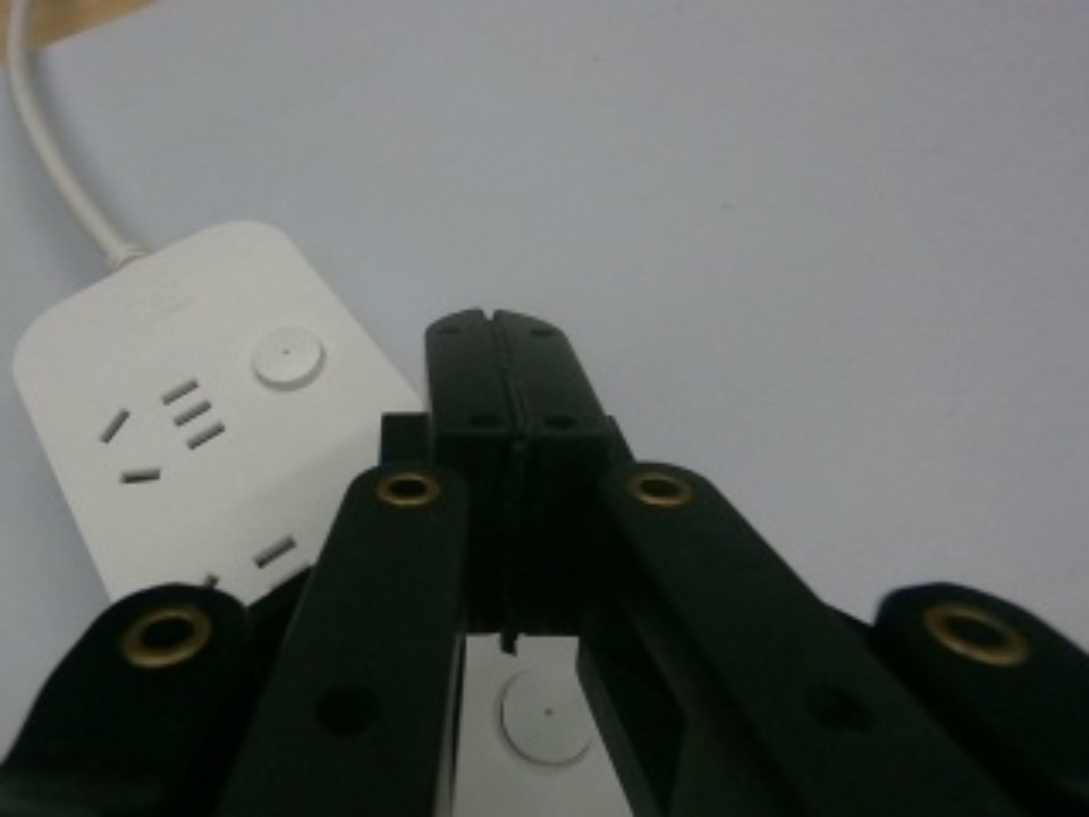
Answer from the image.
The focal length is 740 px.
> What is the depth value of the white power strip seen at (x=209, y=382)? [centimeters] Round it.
15 cm.
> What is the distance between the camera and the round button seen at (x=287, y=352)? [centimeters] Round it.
15 cm.
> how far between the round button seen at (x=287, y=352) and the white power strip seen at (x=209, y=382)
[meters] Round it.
0.02 m.
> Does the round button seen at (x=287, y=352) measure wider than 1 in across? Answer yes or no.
No.
